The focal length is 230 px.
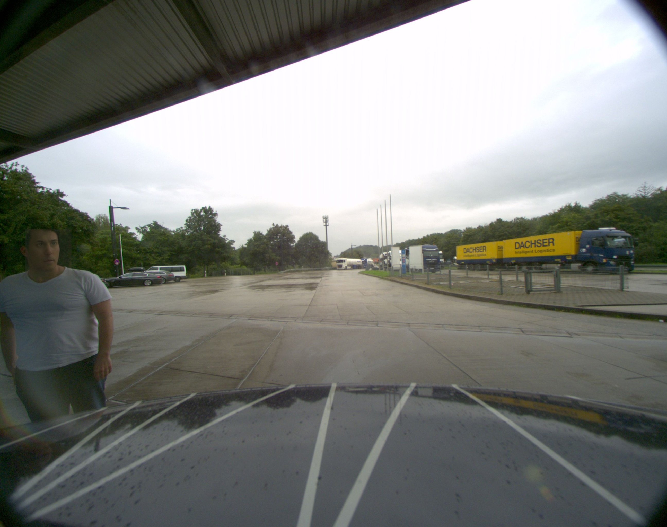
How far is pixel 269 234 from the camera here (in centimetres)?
5857

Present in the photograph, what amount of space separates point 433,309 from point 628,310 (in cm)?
487

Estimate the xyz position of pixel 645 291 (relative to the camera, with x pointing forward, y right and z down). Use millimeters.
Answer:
(10387, 13771, 1120)

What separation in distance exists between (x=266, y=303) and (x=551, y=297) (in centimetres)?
1100

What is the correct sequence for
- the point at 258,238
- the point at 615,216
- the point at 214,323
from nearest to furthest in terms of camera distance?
the point at 214,323, the point at 615,216, the point at 258,238

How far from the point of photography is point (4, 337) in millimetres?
1394

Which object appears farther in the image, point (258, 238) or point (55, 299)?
point (258, 238)

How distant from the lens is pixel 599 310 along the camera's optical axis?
20.7 feet

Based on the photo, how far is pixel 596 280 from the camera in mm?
8694

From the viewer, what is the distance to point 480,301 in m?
8.79

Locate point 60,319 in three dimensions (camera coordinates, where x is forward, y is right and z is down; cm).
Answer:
(154, -180, 35)

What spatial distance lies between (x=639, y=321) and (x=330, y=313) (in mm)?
7678

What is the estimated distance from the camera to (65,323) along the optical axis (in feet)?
5.09

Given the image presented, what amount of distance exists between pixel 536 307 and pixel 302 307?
25.4 feet

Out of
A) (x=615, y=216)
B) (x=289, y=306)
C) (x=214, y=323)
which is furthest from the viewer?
(x=615, y=216)

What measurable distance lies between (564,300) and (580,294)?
1741mm

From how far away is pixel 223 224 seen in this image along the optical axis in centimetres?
4595

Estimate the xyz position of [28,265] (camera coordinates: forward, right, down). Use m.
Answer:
(1.45, -1.90, -0.01)

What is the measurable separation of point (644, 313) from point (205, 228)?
165 feet

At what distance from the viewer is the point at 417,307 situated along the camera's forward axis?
864cm

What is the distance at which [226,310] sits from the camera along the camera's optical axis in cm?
886

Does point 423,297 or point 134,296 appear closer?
point 423,297

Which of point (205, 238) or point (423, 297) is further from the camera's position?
point (205, 238)
